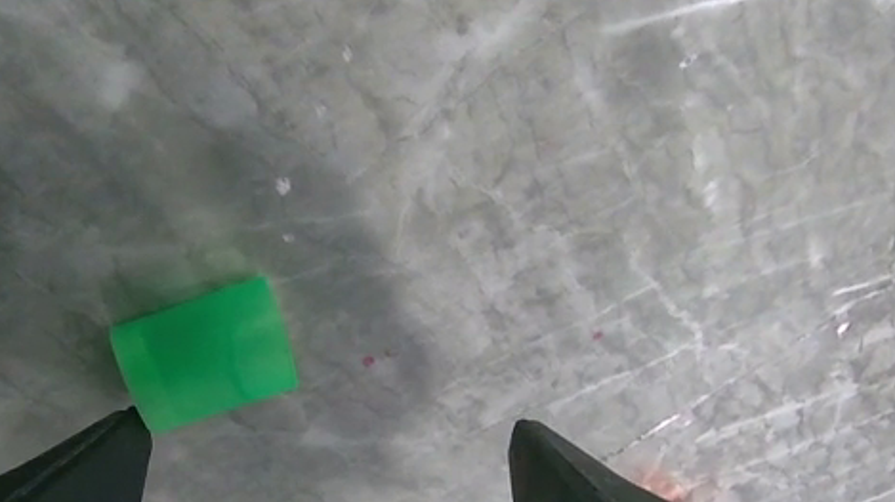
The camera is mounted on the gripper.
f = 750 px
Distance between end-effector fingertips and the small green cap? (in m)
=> 0.029
